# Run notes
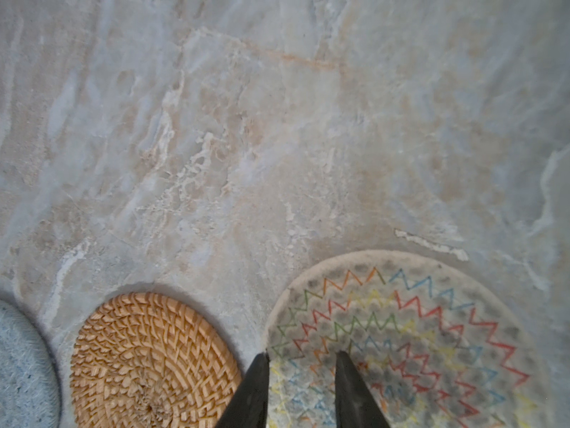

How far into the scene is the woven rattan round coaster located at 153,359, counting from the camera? 120 mm
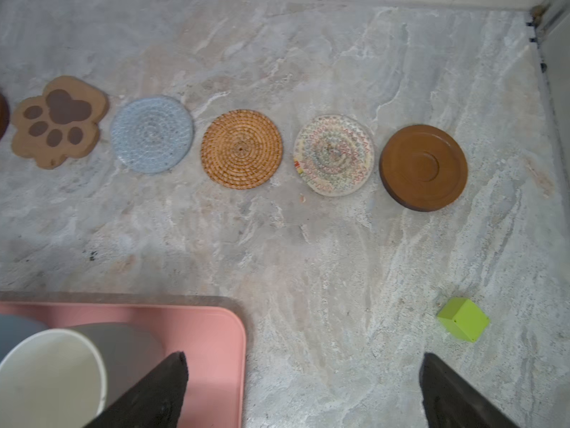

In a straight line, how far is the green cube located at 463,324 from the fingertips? 233 mm
